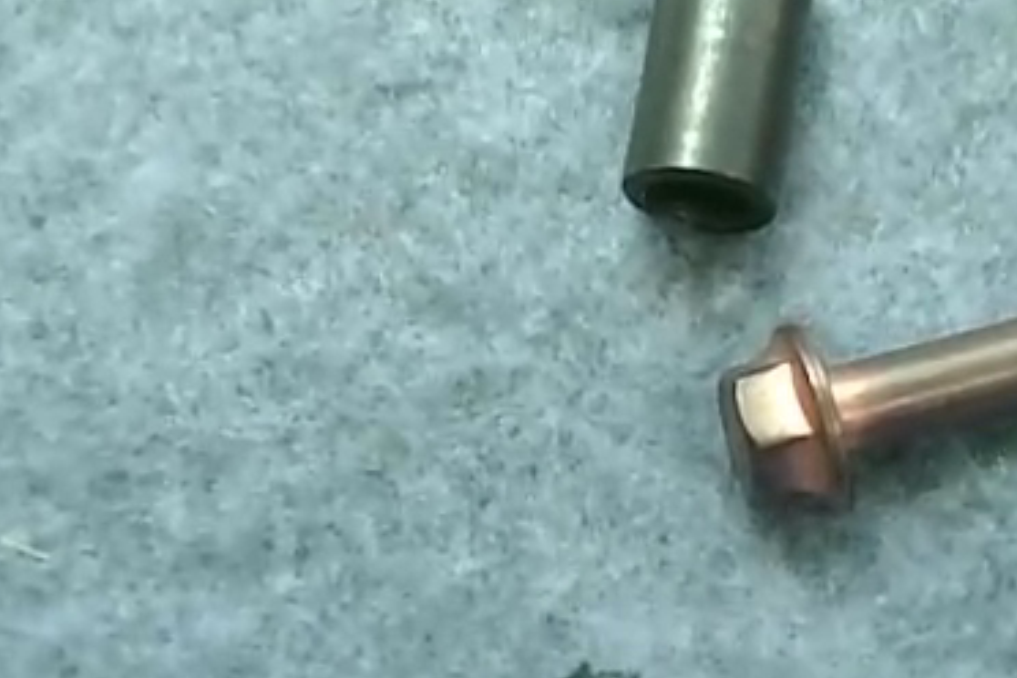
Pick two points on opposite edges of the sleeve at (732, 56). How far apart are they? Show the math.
Physical size ≈ 1.7 cm
Opposite edges: (648, 41), (796, 68)
Apparent size = √((796 − 648)² + (68 − 41)²) = 150 px
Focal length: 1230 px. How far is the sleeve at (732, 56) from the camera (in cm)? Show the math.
Distance = focal length × physical size ÷ apparent size = 1230 × 1.7 ÷ 150 = 13.9 cm
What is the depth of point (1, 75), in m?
0.15
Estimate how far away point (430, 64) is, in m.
0.15
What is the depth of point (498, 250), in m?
0.15
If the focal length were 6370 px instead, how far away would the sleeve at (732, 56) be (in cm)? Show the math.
Distance = focal length × physical size ÷ apparent size = 6370 × 1.7 ÷ 150 = 72.2 cm
